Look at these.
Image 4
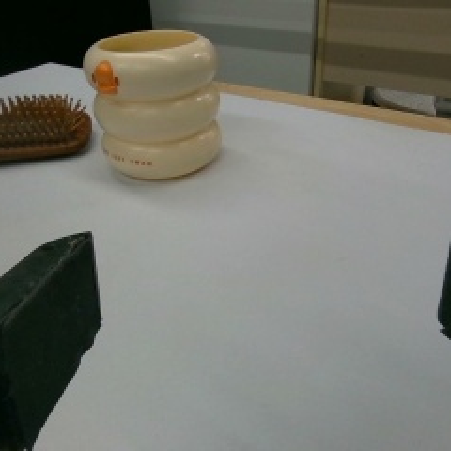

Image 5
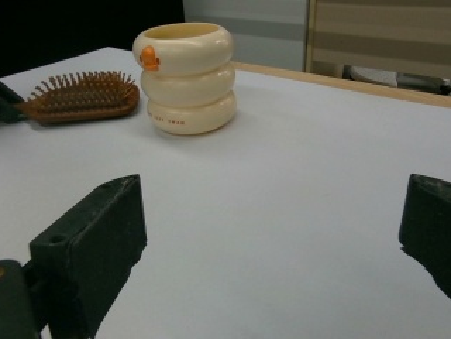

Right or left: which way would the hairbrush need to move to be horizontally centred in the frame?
right
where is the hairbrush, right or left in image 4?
left
